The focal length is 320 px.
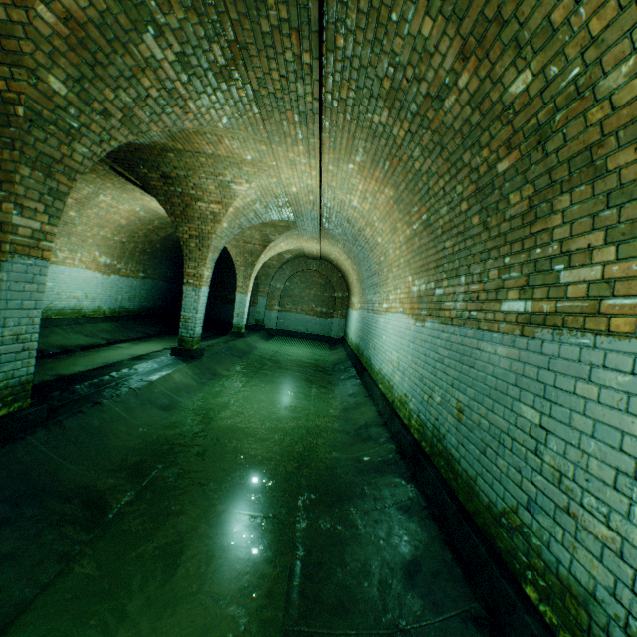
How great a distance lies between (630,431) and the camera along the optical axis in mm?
1478

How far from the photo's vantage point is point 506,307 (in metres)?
2.57

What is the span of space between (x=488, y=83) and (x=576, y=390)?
2185mm

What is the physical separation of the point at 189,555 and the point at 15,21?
4.49 metres

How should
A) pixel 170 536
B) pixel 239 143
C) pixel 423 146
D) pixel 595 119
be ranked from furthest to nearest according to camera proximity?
pixel 239 143 > pixel 423 146 > pixel 170 536 > pixel 595 119

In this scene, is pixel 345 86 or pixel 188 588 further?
pixel 345 86

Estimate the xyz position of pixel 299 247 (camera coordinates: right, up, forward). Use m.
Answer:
(-0.90, 3.29, 14.74)

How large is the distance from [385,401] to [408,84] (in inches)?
186

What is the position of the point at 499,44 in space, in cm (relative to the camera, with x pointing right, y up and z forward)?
(117, 178, 207)

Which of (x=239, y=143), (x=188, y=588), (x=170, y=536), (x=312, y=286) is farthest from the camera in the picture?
(x=312, y=286)

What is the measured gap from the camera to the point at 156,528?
301cm

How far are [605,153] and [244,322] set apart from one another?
12.6 metres

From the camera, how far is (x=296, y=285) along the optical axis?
1819cm

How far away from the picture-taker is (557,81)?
183 centimetres

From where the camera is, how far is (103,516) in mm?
2889

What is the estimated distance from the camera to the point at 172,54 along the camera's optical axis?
3.25 metres

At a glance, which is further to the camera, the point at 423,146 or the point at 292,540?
the point at 423,146

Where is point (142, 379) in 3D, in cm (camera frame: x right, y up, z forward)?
(-322, -112, 584)

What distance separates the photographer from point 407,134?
142 inches

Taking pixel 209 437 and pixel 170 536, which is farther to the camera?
pixel 209 437

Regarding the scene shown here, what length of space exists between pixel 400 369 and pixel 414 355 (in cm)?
73

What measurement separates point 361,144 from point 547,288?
3.45 metres

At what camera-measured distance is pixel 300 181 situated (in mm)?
6520
